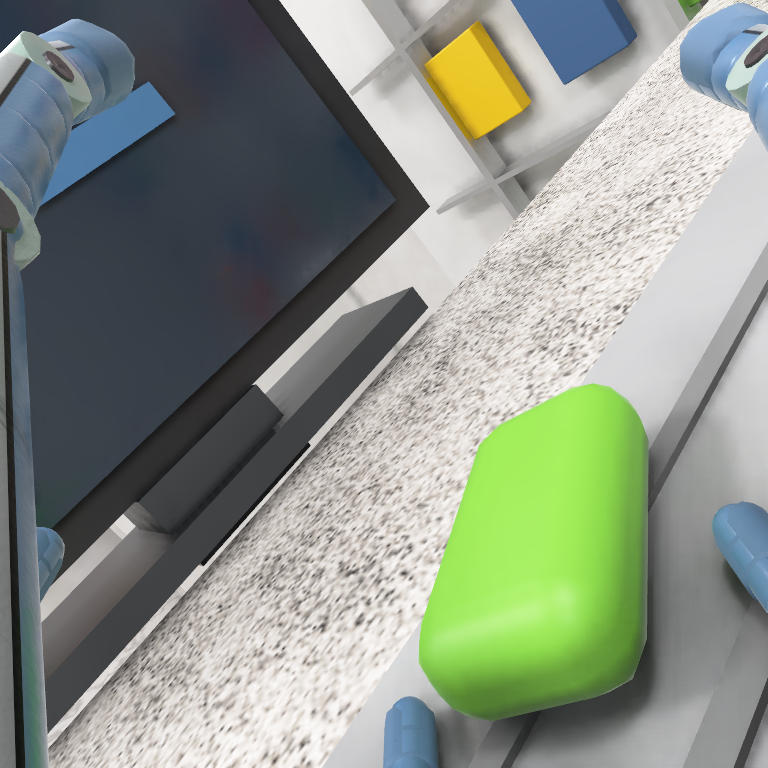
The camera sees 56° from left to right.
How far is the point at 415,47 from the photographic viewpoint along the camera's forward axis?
2.231 m

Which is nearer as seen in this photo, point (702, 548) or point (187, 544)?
point (702, 548)

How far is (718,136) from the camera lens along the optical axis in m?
0.557

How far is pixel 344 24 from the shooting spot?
2420mm

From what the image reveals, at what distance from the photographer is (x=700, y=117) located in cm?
62.5

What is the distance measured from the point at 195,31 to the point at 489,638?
58.0 centimetres

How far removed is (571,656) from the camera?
0.533ft

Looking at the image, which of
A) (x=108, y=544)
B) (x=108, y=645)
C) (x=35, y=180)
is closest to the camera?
(x=35, y=180)

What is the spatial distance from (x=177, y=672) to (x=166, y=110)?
415 millimetres

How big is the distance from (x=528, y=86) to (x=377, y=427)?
1.920 m

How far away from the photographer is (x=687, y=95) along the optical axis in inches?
27.86

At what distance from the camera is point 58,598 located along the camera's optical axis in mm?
3276

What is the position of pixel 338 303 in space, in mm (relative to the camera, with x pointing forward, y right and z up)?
(3606, -226, 400)

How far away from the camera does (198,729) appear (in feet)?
1.202

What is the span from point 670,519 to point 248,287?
443 millimetres

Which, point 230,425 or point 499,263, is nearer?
point 230,425

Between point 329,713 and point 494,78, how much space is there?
2.119m

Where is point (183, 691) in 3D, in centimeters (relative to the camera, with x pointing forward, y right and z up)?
(41.0, -11.3, -17.3)

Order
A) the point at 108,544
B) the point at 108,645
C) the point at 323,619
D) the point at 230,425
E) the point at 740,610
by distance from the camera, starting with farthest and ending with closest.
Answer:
the point at 108,544
the point at 230,425
the point at 108,645
the point at 323,619
the point at 740,610

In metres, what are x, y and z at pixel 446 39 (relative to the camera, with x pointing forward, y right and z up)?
(2.226, 0.192, 1.056)

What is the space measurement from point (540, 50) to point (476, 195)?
1.983 ft

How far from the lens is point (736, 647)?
16.6 centimetres
